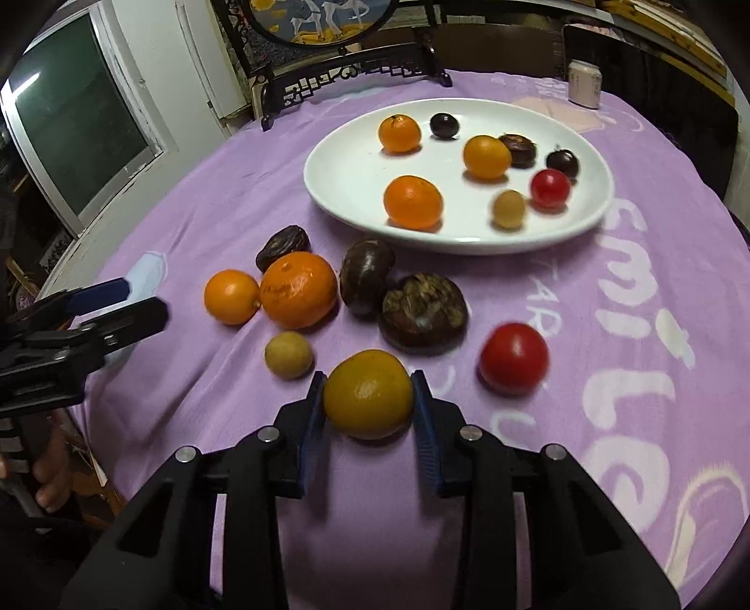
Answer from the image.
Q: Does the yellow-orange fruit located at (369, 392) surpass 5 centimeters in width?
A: no
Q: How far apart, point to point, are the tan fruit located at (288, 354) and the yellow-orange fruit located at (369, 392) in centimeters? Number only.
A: 5.6
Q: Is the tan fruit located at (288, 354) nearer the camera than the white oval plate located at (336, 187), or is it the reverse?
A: tan fruit
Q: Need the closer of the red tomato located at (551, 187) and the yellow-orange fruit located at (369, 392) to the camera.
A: yellow-orange fruit
